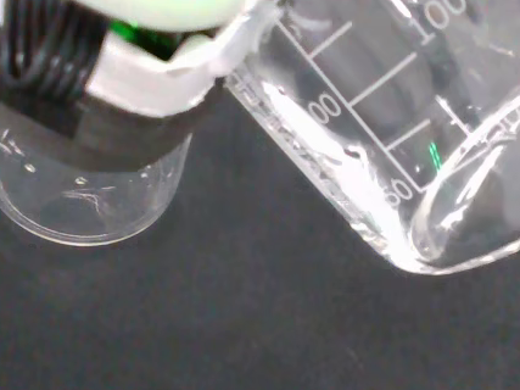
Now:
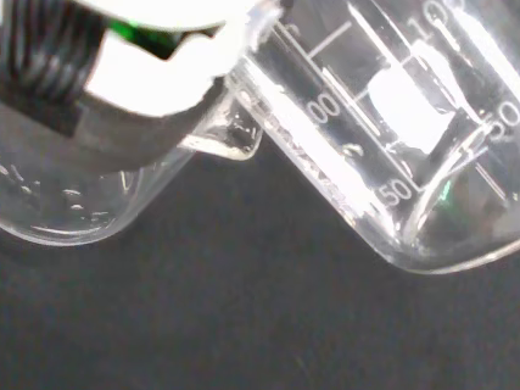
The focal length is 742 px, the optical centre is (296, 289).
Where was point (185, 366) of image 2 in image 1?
[223, 360]
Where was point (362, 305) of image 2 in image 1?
[418, 293]
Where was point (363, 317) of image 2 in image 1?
[420, 306]
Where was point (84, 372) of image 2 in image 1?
[116, 368]
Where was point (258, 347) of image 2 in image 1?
[303, 340]
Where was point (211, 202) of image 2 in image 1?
[243, 198]
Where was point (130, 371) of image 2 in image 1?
[164, 366]
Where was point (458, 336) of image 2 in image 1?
out of view
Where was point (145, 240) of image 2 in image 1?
[175, 237]
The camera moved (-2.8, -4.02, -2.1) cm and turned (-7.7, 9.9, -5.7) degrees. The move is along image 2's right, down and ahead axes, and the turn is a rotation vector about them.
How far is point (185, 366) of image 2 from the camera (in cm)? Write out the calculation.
In image 1: (223, 360)
Lens distortion: small
With the camera's turn undone = (223, 360) rotated by (7.7, -9.9, 5.7) degrees = (88, 246)
Disparity in y = 246 - 366 = -120 px
Pixels from centre = 246 - 289 = -43 px
Depth = (focal length · move down - pixels from centre · move ahead) / disparity = (742 · (-4.02) - (-43) · (-2.1)) / (-120) = (-2982.84 - 90.3) / (-120) = -3073.14 / (-120) = 25.6 cm
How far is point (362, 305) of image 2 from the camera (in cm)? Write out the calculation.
In image 1: (418, 293)
Lens distortion: small
With the camera's turn undone = (418, 293) rotated by (7.7, -9.9, 5.7) degrees = (293, 199)
Disparity in y = 199 - 305 = -106 px
Pixels from centre = 199 - 289 = -90 px
Depth = (focal length · move down - pixels from centre · move ahead) / disparity = (742 · (-4.02) - (-90) · (-2.1)) / (-106) = (-2982.84 - 189) / (-106) = -3171.84 / (-106) = 29.9 cm
